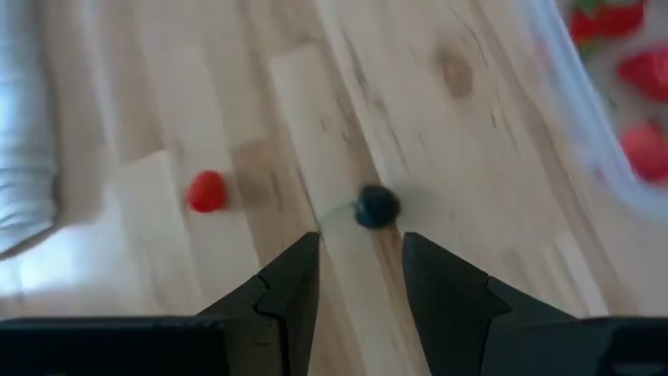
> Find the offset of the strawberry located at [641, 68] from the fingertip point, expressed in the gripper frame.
right by 0.151 m, up by 0.056 m, forward by 0.092 m
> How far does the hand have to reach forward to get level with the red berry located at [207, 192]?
around 0.099 m
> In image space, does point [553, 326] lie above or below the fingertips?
below
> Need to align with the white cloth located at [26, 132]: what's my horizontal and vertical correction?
left by 0.225 m, up by 0.015 m
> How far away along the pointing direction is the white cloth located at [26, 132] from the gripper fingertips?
around 0.134 m
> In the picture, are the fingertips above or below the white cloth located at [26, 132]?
below
